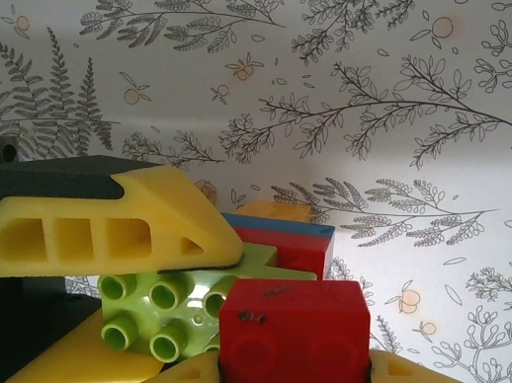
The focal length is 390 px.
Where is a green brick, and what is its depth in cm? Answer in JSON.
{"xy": [161, 316], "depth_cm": 11.1}
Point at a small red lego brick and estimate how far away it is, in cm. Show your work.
Pixel: (293, 335)
Endpoints: (220, 363), (369, 363)
Size in pixels = 369 - 220 = 149 px
Actual size ≈ 3.1 cm
Depth = focal length × actual size / size in pixels = 390 × 3.1 / 149 = 8.1 cm
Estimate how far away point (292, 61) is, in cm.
18.9
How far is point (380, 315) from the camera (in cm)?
21.1
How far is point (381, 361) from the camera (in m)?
0.08
